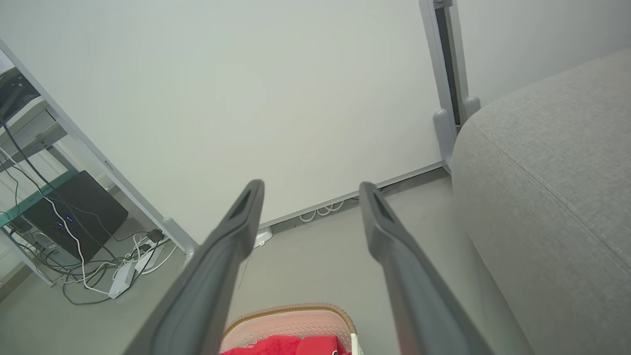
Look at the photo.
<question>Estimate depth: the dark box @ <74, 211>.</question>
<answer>137 centimetres</answer>
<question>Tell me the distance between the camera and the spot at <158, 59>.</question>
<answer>58 centimetres</answer>
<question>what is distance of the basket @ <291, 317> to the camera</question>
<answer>47 centimetres</answer>
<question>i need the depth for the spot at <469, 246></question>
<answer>56 centimetres</answer>
